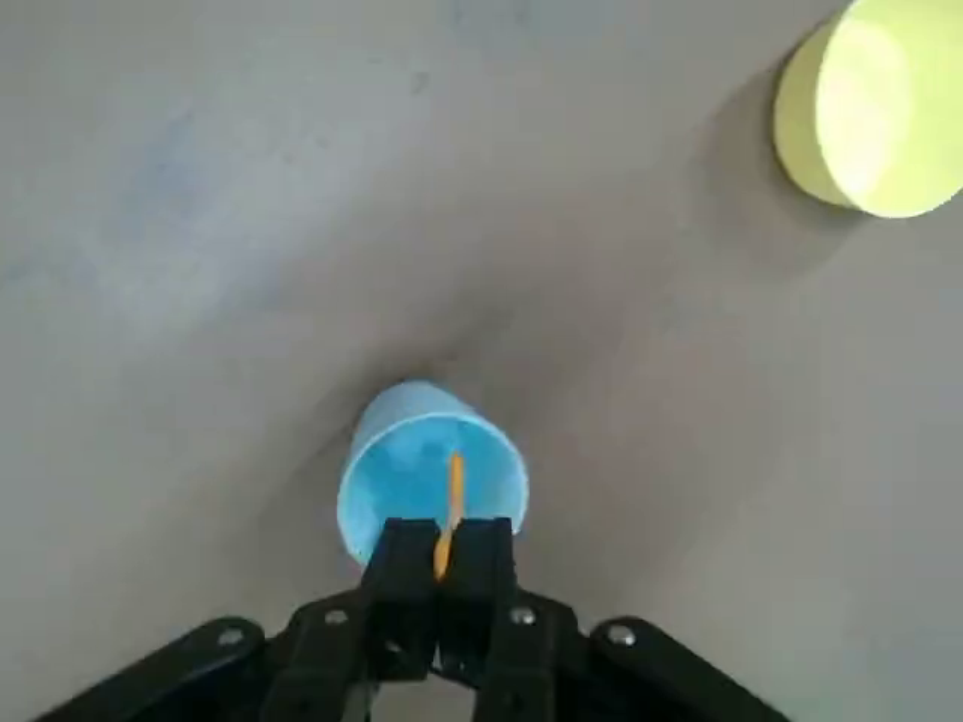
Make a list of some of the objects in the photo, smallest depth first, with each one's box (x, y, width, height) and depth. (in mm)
1. blue cup: [337, 381, 191, 183], 307 mm
2. yellow cup: [773, 0, 190, 218], 335 mm

